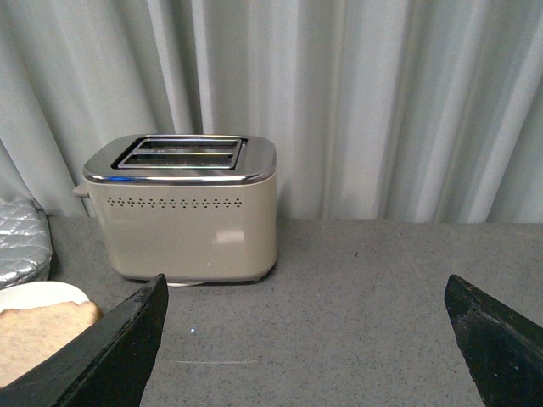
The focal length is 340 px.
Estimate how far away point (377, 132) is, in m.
0.571
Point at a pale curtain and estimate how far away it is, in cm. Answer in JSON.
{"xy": [381, 102], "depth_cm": 54.3}
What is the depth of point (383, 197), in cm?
66.5
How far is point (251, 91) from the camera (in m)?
0.595
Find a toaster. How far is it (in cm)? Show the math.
Position in the image: (182, 207)
Endpoints: (94, 209), (276, 209)
Apparent size = 276 - 94 = 182 px
Physical size ~ 23.8 cm
Distance = focal length * physical size / apparent size = 340 * 23.8 / 182 = 44.5 cm
